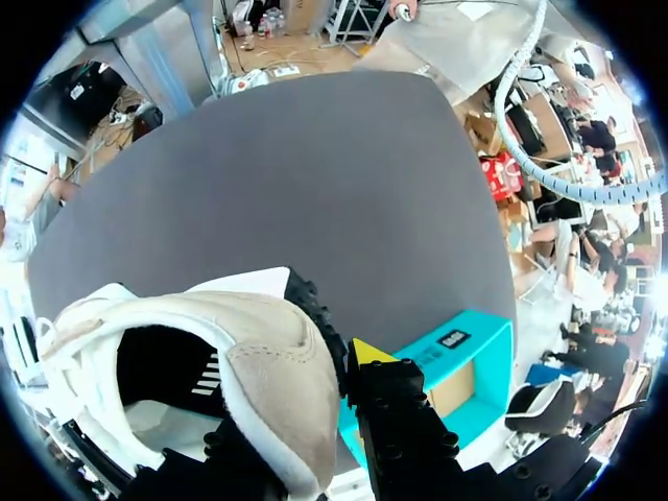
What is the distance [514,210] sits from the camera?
1.232 m

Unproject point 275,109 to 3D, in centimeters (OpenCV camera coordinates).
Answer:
(-11.9, -30.4, 37.5)

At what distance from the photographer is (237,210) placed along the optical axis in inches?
14.16

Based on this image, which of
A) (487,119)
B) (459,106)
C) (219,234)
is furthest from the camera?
(459,106)

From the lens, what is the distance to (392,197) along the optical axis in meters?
0.418

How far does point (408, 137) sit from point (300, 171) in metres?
0.267

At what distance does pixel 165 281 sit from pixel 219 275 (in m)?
0.120

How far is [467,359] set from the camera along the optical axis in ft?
0.937

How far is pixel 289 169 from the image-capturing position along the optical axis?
38.0 centimetres

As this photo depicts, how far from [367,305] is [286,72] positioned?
5.266 ft

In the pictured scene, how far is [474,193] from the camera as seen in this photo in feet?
1.539

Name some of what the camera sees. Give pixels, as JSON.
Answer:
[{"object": "heel collar", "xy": [277, 364]}]

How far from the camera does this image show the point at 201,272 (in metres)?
0.344

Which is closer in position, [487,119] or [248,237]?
[248,237]

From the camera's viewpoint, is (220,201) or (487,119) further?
(487,119)

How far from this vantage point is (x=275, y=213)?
1.224 feet

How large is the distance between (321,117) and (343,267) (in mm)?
311

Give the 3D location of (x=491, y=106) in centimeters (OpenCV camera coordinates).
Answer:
(171.9, -160.9, 150.4)
